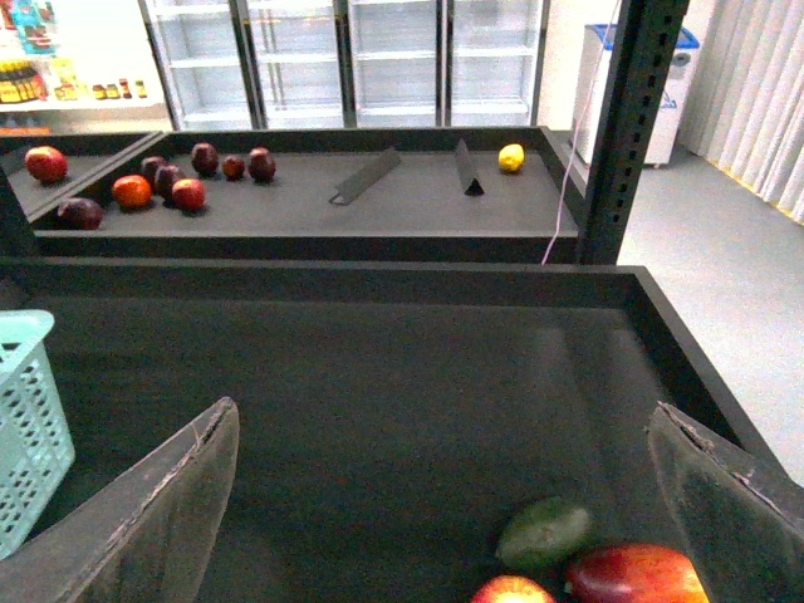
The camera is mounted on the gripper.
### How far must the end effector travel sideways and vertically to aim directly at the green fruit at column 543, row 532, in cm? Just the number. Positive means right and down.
12, 34

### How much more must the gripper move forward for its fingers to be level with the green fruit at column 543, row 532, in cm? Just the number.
22

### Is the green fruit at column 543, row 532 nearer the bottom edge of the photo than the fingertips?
yes

